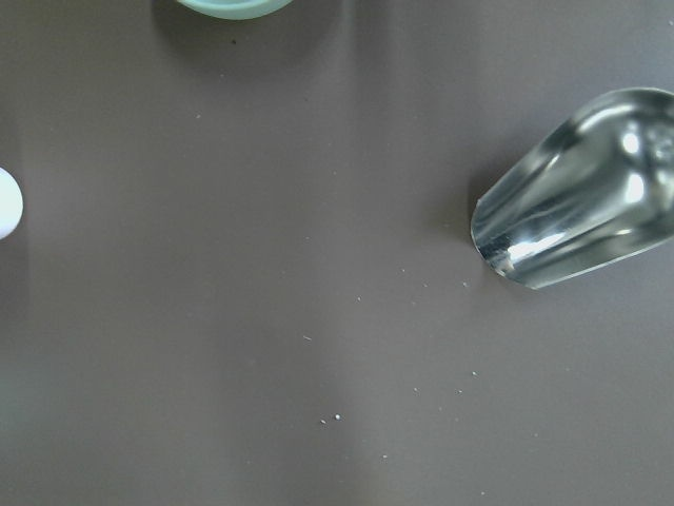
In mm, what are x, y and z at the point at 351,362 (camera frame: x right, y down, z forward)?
(9, 79, 349)

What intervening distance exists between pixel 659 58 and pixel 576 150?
0.09 m

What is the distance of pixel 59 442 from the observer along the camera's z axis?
36.2 cm

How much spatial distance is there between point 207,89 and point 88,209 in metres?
0.12

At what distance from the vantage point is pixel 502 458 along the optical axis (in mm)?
346

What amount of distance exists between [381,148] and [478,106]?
0.07m

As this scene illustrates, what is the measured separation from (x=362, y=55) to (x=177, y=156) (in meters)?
0.15

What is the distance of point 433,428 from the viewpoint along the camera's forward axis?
34.8 cm

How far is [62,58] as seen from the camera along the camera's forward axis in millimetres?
351

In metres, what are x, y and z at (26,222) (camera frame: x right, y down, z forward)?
(-0.229, -0.021, 0.358)

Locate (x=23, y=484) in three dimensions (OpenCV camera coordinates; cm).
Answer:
(-23.7, 17.6, 36.5)

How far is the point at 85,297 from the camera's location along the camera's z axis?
35.7 centimetres

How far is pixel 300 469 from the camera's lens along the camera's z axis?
1.162ft

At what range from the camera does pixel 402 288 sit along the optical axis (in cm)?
34.5

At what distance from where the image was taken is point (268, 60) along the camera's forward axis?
34.3 centimetres

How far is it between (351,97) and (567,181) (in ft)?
0.51

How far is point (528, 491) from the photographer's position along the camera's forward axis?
0.35m

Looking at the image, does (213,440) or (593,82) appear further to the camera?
(213,440)

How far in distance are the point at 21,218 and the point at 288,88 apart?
0.716 feet
